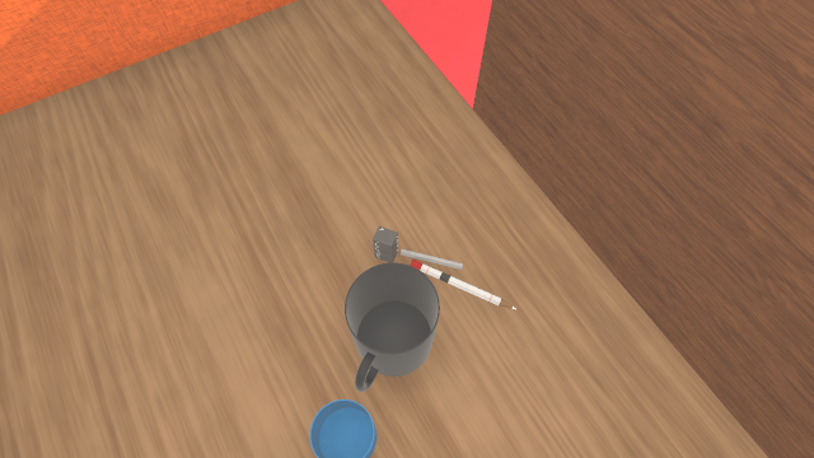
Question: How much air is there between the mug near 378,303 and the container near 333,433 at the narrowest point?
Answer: 1.0 centimetres

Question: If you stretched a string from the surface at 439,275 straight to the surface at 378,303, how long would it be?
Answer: 8.2 centimetres

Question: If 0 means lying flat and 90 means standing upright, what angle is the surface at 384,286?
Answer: 89°

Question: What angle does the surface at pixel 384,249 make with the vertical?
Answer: 1°

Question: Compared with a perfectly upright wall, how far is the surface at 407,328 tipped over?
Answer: 90°

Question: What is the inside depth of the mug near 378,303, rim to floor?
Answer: 10.9 centimetres

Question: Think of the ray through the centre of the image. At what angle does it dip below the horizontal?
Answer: 63°

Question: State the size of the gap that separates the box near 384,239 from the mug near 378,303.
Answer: 4.9 centimetres

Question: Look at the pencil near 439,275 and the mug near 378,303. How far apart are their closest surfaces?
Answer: 4.3 centimetres

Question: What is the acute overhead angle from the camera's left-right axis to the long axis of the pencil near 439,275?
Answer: 26°

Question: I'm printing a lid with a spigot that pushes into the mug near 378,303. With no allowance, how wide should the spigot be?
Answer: 8.9 centimetres

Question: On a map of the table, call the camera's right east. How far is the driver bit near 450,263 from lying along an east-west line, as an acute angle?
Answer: 15°

